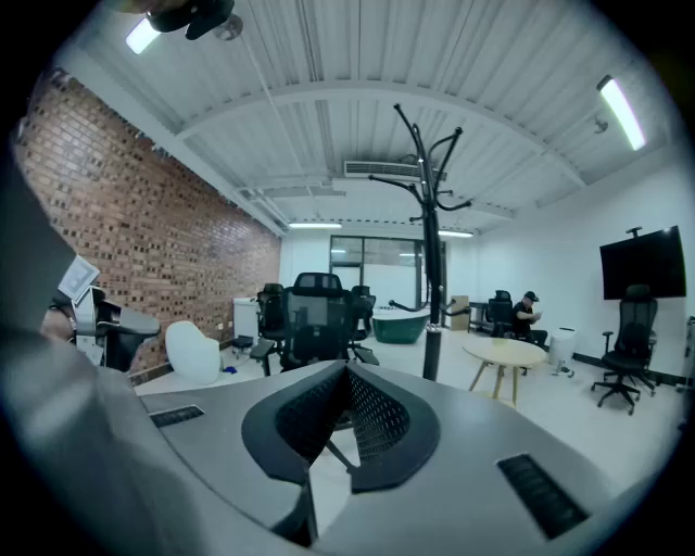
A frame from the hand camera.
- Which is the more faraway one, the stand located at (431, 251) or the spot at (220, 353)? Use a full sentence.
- Between the stand located at (431, 251) and the spot at (220, 353), the one lying at greater depth is the spot at (220, 353).
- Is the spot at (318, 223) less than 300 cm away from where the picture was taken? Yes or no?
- No.
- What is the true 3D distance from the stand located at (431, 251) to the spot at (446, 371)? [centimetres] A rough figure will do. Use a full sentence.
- The direct distance between the stand located at (431, 251) and the spot at (446, 371) works out to 286 cm.
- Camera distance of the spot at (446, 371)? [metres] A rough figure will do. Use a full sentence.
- In camera coordinates, the spot at (446, 371) has a depth of 2.31 m.
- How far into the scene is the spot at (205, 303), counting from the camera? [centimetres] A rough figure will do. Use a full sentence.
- From the viewpoint of this photo, the spot at (205, 303) is 231 cm away.
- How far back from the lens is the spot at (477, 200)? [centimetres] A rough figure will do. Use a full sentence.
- The spot at (477, 200) has a depth from the camera of 313 cm.
